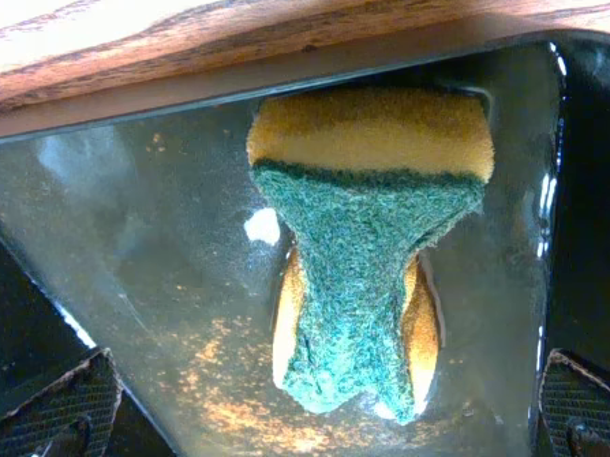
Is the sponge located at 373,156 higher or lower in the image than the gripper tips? Higher.
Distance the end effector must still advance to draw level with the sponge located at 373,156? 18 millimetres.
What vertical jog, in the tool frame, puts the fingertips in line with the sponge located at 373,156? 43 millimetres up.
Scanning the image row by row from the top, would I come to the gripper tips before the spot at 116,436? Yes.
